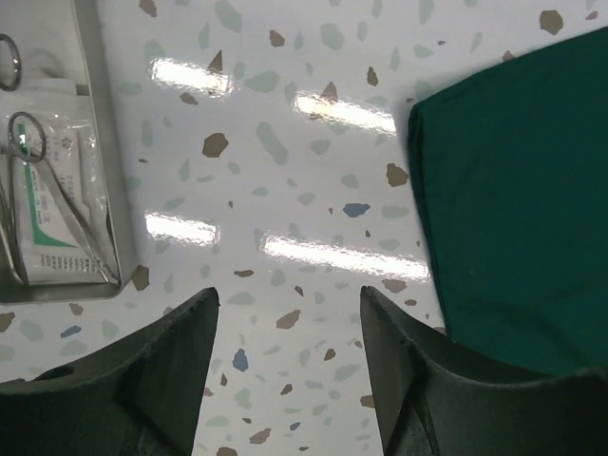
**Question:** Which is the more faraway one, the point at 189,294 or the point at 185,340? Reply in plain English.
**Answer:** Of the point at 189,294 and the point at 185,340, the more remote from the camera is the point at 189,294.

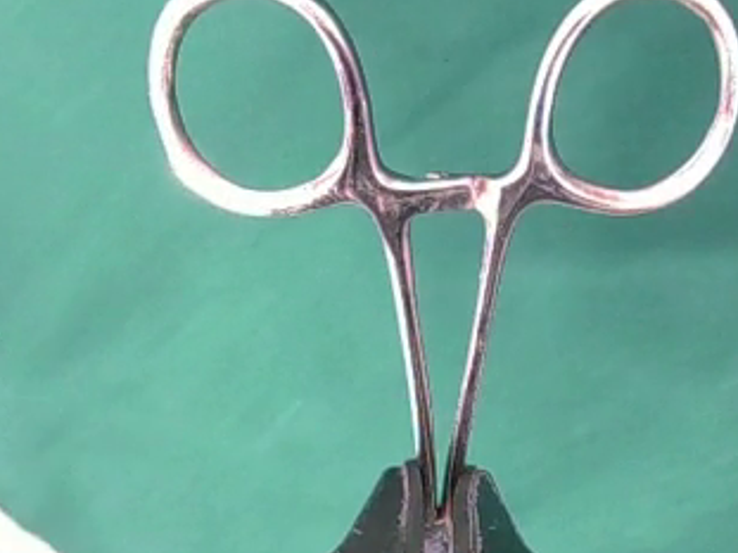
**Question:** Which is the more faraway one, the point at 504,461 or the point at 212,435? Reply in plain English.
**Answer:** Of the point at 504,461 and the point at 212,435, the more remote from the camera is the point at 212,435.

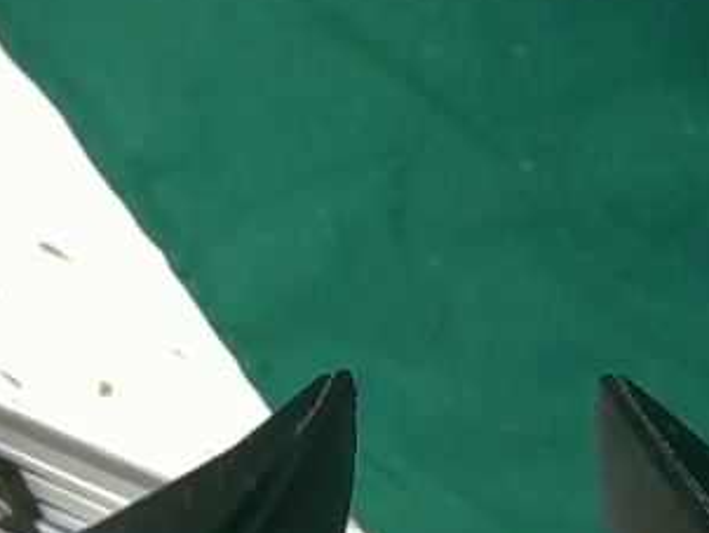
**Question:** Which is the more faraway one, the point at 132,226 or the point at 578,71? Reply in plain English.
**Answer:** Of the point at 132,226 and the point at 578,71, the more remote from the camera is the point at 132,226.

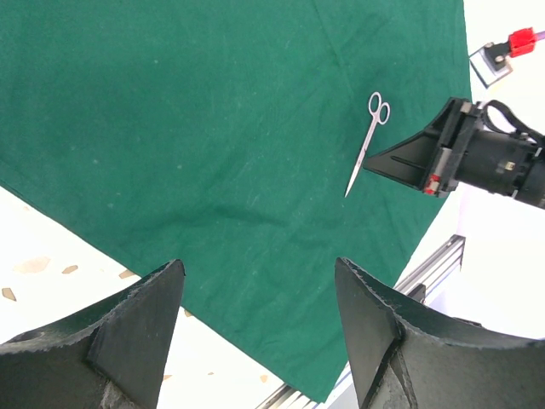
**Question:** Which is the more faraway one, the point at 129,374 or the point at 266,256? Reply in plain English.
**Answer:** Of the point at 129,374 and the point at 266,256, the more remote from the camera is the point at 266,256.

